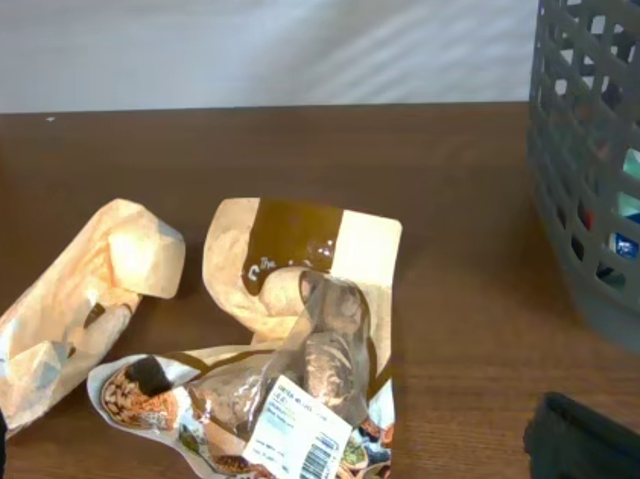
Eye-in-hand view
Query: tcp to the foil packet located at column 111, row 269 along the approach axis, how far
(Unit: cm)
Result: 22.3
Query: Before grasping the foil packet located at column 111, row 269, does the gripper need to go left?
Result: yes
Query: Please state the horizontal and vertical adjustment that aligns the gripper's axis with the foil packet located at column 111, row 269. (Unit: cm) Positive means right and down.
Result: (-11.7, 8.8)
